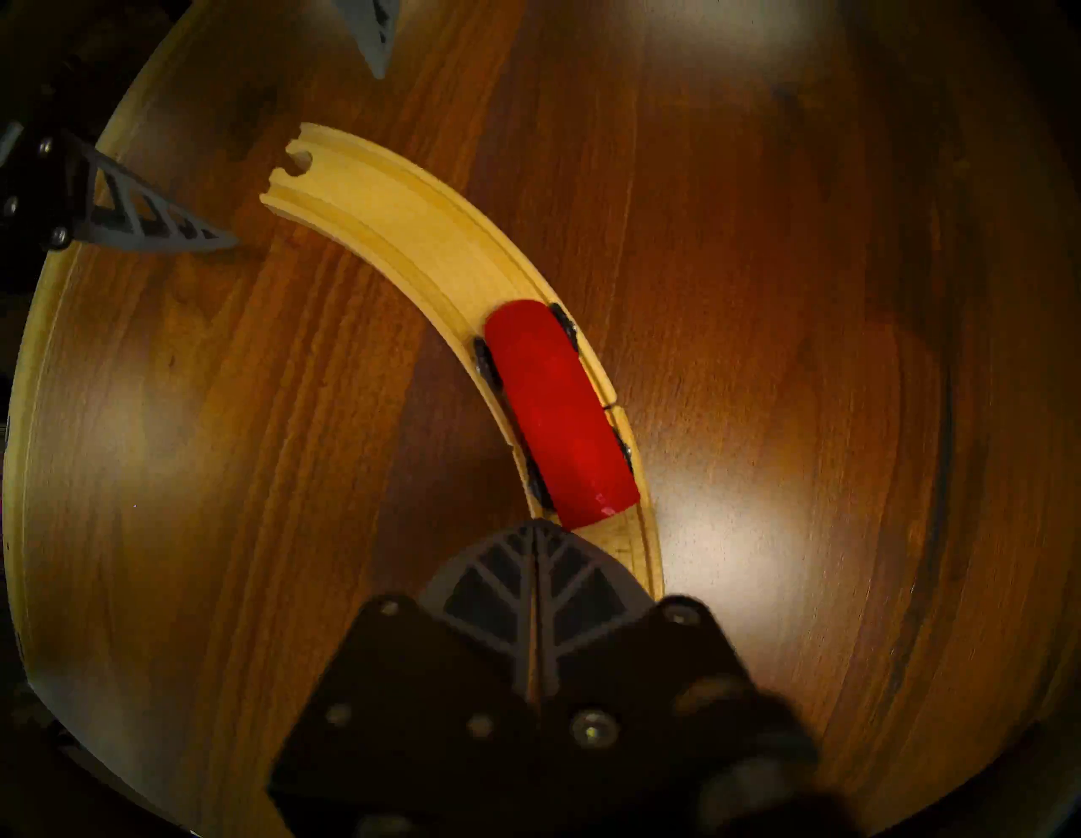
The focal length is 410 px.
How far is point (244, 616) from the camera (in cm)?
14.7
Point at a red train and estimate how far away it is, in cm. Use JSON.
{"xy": [556, 410], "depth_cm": 11.6}
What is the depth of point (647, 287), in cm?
15.1
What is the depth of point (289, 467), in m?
0.150
